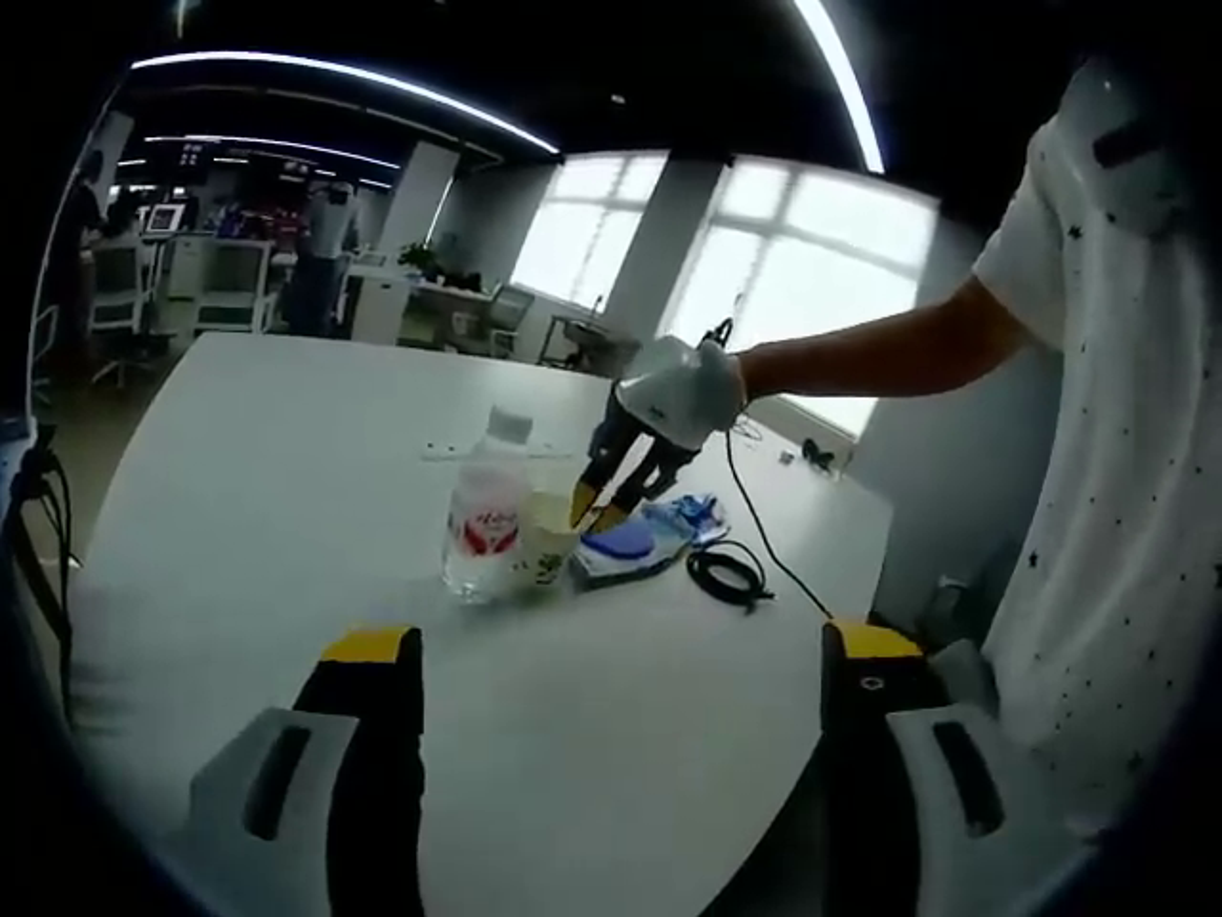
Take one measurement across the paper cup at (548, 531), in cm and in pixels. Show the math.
Real span: about 8.9 cm
Endpoints: (546, 586), (550, 494)
Apparent span = sqrt((550 - 546)^2 + (586 - 494)^2) = 92 px
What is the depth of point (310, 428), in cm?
44.1
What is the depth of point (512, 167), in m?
4.560
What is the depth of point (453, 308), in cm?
335.1
